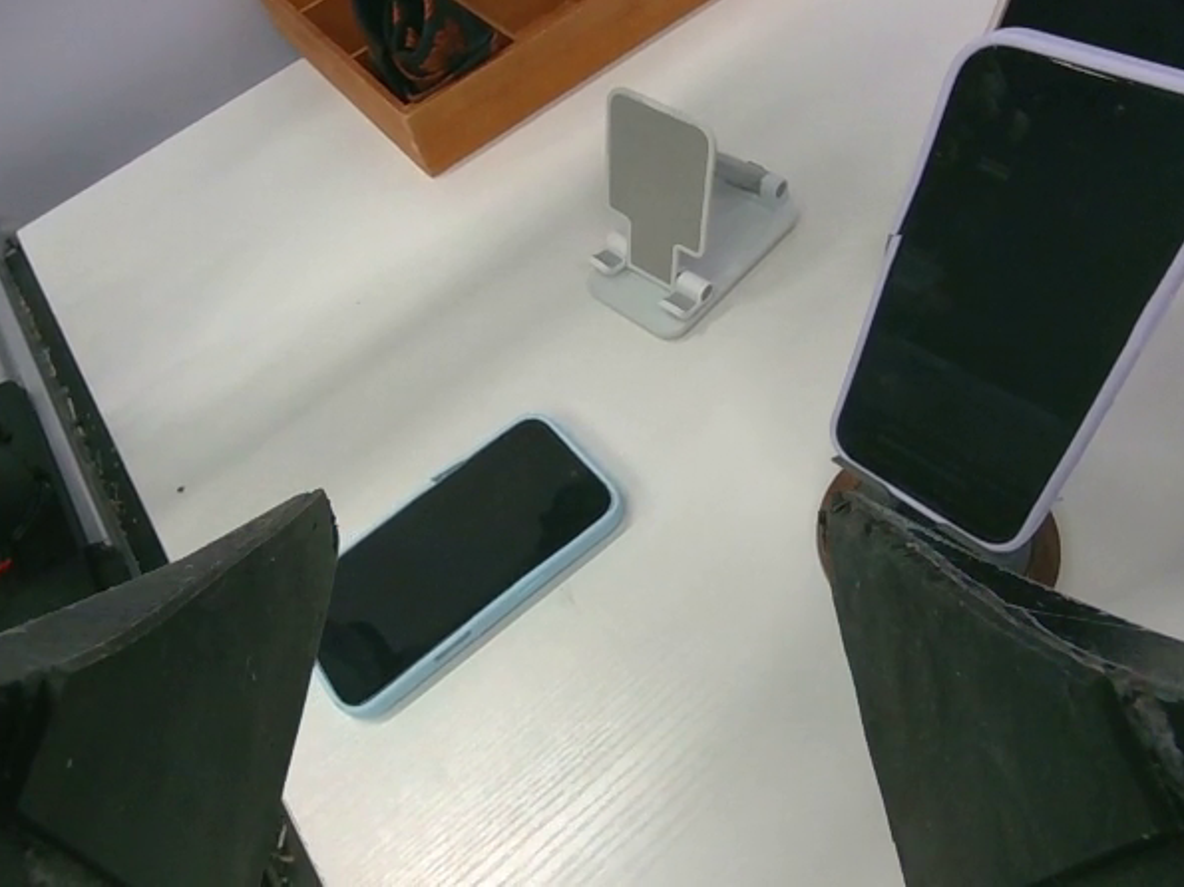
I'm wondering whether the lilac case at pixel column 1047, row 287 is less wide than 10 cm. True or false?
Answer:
True.
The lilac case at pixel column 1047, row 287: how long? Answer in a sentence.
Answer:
The longest side of the lilac case at pixel column 1047, row 287 is approximately 14.9 cm.
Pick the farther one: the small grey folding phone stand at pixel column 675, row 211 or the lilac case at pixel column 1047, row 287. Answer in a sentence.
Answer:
Ranking the small grey folding phone stand at pixel column 675, row 211 and the lilac case at pixel column 1047, row 287 by depth, the farther comes out as the small grey folding phone stand.
